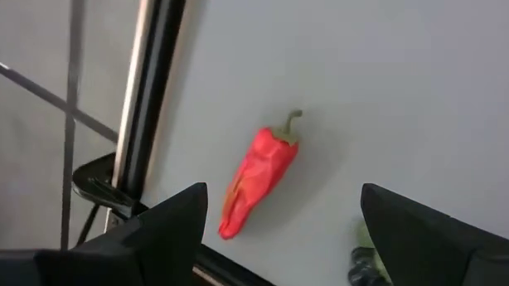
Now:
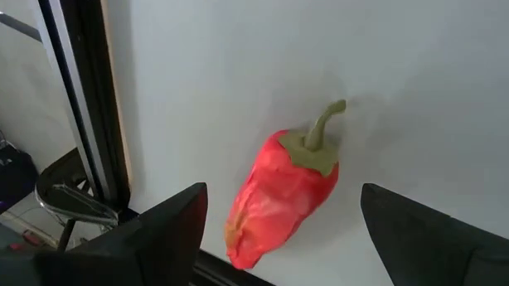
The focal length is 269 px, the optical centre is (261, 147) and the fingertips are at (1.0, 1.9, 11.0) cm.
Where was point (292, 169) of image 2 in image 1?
[273, 140]
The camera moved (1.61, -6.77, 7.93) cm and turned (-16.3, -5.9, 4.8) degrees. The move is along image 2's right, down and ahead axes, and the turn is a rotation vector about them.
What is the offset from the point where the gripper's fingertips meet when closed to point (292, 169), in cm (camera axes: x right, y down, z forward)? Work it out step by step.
Match in image 1: (273, 140)
Lens distortion: small
Corrected for the turn = (273, 140) rotated by (16.3, 5.9, -4.8) degrees = (298, 58)
Disparity in y = 58 - 169 = -111 px
Pixels from centre = 58 - 147 = -89 px
Depth = (focal length · move down - pixels from centre · move ahead) / disparity = (269 · (-6.77) - (-89) · 7.93) / (-111) = (-1821.13 - (-705.77)) / (-111) = -1115.36 / (-111) = 10.0 cm
Right of the camera = (x - centre x) · depth / focal length = (292 - 261) · 10.0 / 269 = 1.2 cm
Down from the camera = (y - centre y) · depth / focal length = (169 - 147) · 10.0 / 269 = 0.8 cm
From the fingertips = (right, down, depth) - fingertips = (1.2, 0.8, 10.0) - (1.0, 1.9, 11.0) = (0.2, -1.1, -1.0) cm
Would the fingertips close on that exact spot? maybe
